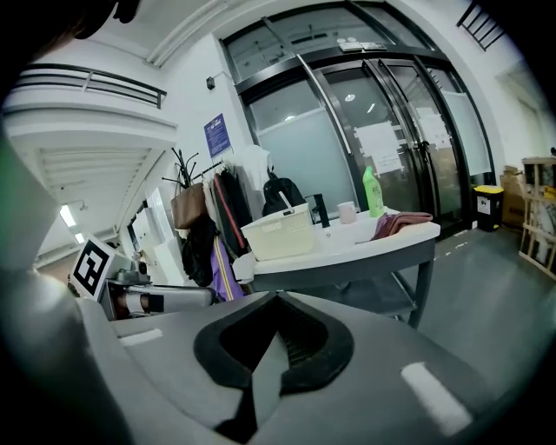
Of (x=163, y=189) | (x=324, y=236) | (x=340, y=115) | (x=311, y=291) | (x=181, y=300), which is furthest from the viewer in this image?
(x=163, y=189)

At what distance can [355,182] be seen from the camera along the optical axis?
121.7 centimetres

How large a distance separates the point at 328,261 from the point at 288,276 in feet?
0.476

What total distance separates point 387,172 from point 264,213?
54.63 inches

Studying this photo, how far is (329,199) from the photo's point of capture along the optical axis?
1.422 metres

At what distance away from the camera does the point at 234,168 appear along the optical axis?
3.399ft

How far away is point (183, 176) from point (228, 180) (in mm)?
405

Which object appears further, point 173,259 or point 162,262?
point 162,262

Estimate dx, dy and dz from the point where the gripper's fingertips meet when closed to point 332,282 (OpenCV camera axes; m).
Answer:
(0.183, 0.131, 0.281)

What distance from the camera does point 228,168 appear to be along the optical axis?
1054 mm

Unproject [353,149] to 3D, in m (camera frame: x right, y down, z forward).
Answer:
(0.781, -0.787, 1.143)

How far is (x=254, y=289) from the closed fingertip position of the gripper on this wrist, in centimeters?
44.2

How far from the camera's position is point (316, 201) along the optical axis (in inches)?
25.78

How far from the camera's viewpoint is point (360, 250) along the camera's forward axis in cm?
33.1

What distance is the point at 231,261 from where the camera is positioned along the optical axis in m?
1.011

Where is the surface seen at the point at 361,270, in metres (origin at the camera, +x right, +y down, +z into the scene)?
(0.254, 0.136, 0.347)

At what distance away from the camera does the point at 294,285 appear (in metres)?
0.431

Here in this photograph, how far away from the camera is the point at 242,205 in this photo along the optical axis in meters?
1.032

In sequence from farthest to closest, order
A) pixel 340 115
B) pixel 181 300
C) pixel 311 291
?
pixel 340 115
pixel 311 291
pixel 181 300

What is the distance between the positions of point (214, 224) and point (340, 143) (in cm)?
148.9

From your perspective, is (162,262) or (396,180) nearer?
(396,180)

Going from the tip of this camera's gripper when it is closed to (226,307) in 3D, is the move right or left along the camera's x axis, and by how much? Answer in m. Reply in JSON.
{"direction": "left", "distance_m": 0.026}

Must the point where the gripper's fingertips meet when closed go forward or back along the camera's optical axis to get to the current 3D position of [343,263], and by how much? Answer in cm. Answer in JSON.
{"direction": "forward", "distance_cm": 25.2}

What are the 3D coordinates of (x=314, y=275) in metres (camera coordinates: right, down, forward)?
(0.116, 0.157, 0.397)

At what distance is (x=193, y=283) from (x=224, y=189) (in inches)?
46.15

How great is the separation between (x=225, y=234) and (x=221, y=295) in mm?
526

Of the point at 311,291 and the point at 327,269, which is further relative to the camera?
the point at 311,291
